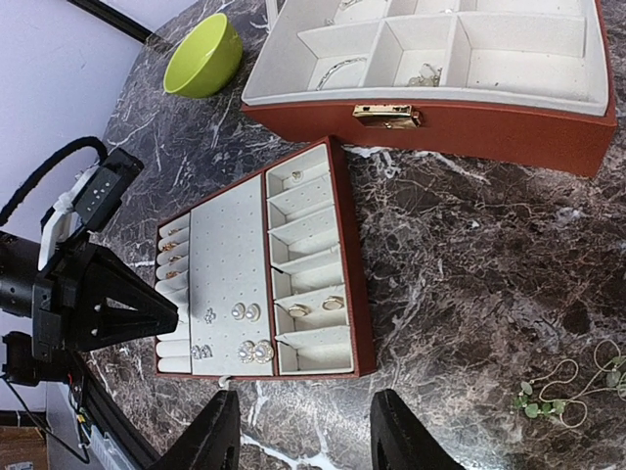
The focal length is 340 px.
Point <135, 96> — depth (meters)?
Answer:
0.570 m
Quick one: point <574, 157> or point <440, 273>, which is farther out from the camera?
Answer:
Point <440, 273>
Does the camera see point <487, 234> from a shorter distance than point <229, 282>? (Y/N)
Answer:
Y
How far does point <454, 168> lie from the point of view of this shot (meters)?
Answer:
0.188 m
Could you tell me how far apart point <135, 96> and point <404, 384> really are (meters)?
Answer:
0.664 m
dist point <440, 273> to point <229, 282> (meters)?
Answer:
0.149 m
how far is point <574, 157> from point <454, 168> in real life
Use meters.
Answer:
0.075 m
